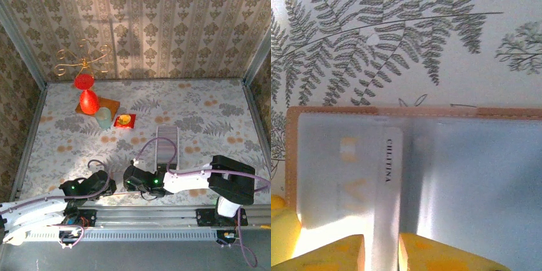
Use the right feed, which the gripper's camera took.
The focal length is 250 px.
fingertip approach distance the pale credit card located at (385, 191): 2.0 centimeters
